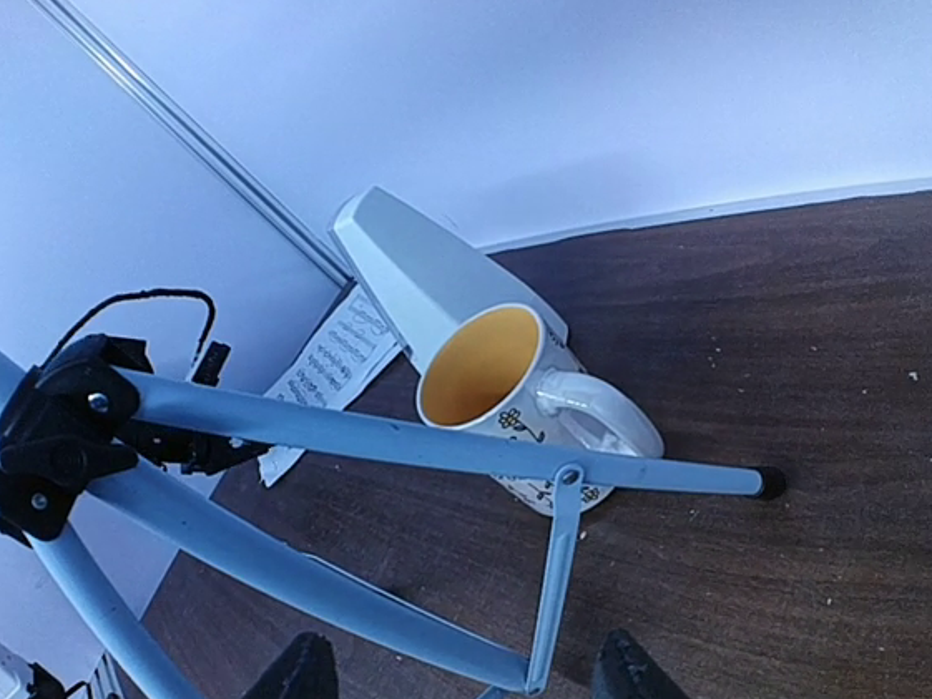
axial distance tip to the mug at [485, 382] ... 25.8 centimeters
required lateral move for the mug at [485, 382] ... Right
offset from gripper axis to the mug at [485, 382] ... Right by 1.9 centimeters, then down by 7.0 centimeters
